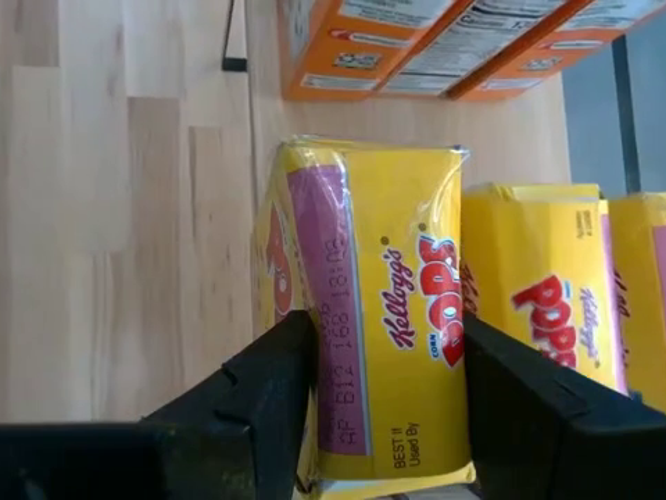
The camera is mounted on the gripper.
Work out how far the yellow cardboard cereal box seen at (x=373, y=320) is from the camera's viewpoint. (Unit: inches)
=> 3.3 inches
please estimate depth for point (x=347, y=386)
(Unit: inches)
=> 3.2 inches
How much distance lies between point (x=597, y=64) and the yellow cardboard cereal box seen at (x=373, y=320), point to point (inches)?
=> 76.5 inches
am i right that point (x=265, y=152) is further from camera than point (x=523, y=470)
=> yes
Tell me which of point (x=590, y=388) and point (x=147, y=122) is more distant from the lens.
=> point (x=147, y=122)
the depth at point (x=3, y=160) (inches)?
=> 12.5 inches
Point (x=597, y=64) — depth (inches)?
=> 63.9 inches
